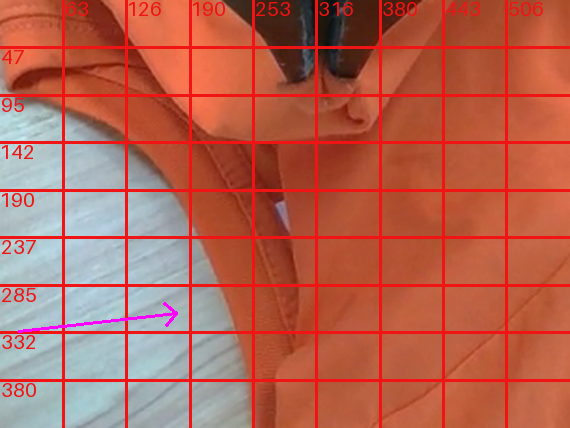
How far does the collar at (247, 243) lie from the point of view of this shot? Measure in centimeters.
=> The collar at (247, 243) sits about 24.0 centimeters away.
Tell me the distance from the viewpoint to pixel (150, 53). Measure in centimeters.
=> I'd say 23.0 centimeters.
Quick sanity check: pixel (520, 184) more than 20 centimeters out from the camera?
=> Yes
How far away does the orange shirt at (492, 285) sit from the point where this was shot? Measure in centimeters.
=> Roughly 22.5 centimeters.
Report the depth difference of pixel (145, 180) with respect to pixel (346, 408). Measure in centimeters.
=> Around 4.0 centimeters, I think.
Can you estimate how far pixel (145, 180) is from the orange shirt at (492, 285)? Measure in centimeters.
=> Around 11.9 centimeters, point to point.
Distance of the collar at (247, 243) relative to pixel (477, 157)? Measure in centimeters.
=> 8.4 centimeters
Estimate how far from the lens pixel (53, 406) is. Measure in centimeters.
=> Approximately 22.3 centimeters.
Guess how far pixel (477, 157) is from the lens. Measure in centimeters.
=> The depth is 24.6 centimeters.
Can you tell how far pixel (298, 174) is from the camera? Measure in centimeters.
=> 23.7 centimeters or so.
